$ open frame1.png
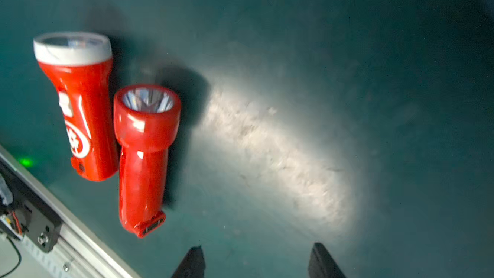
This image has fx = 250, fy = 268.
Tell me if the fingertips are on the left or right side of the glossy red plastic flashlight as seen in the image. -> right
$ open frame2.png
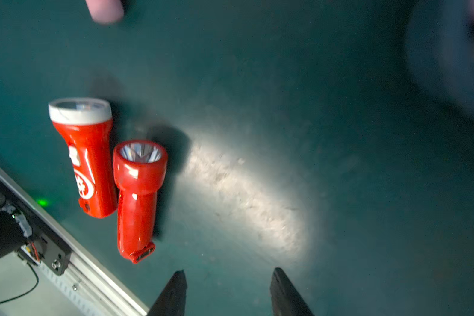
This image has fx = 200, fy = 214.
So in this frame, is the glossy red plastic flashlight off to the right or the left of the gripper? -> left
